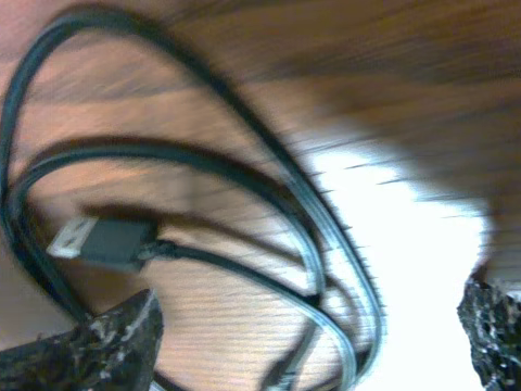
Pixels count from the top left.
So how far away from us is the plug at (x=110, y=242) in this picture? Roughly is fine.
11 cm
